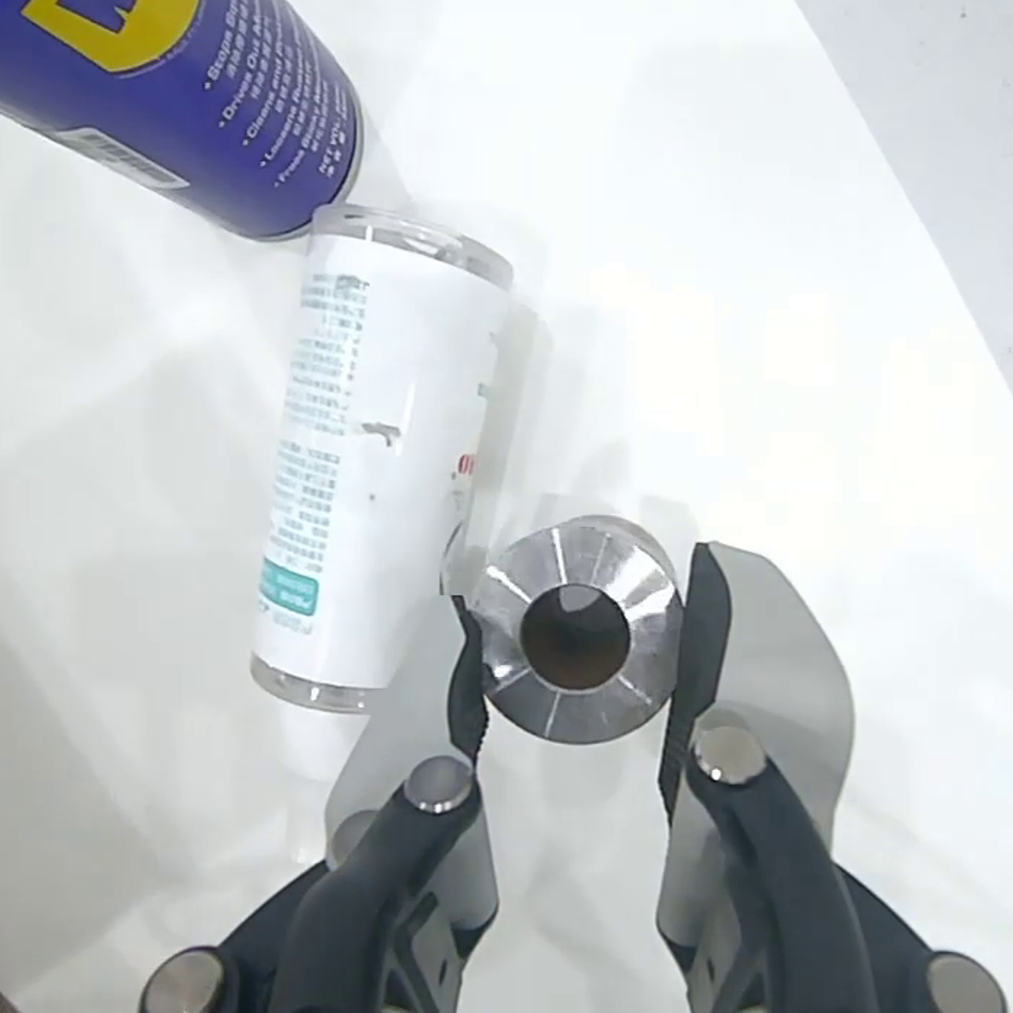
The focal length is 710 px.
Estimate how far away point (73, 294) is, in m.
0.166
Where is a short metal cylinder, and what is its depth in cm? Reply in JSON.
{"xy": [565, 600], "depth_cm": 11.5}
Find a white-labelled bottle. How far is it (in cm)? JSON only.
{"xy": [374, 444], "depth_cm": 12.4}
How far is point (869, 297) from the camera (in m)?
0.151
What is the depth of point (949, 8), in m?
0.638
